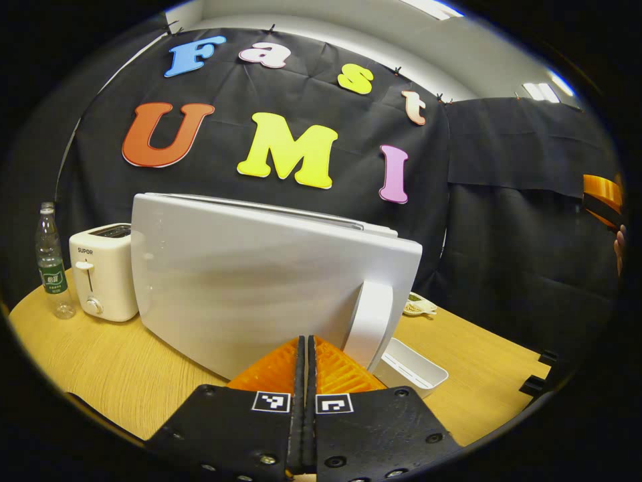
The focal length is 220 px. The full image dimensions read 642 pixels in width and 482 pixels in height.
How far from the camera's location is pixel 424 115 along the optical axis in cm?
89.5

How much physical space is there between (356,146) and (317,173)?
225mm

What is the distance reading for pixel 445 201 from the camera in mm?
954

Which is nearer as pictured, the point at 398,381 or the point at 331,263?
the point at 331,263

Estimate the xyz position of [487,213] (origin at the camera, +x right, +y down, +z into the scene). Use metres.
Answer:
(0.839, -0.161, 0.827)

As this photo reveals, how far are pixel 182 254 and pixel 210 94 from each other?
2.426ft

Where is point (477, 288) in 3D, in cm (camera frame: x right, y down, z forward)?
(80.8, 27.5, 86.5)

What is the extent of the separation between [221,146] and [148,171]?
10.11 inches

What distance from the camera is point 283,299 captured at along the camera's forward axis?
15.1cm

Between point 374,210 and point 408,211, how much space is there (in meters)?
0.184

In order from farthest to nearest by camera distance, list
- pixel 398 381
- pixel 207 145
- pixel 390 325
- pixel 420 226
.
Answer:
pixel 420 226, pixel 207 145, pixel 398 381, pixel 390 325

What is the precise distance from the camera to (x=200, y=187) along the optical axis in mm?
564

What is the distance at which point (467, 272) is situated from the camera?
902mm

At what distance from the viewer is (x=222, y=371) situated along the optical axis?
186 millimetres

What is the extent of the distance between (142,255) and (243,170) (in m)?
0.520

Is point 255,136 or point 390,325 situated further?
point 255,136

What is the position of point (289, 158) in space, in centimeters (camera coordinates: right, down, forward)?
(-10.5, -31.9, 68.0)

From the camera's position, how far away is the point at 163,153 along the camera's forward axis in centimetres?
48.0

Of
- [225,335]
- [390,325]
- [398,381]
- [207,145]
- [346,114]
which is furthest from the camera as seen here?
[346,114]

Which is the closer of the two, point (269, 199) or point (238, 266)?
point (238, 266)

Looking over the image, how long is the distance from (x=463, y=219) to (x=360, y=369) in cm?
110.2

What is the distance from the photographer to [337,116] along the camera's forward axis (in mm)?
732

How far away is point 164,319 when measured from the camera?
192mm
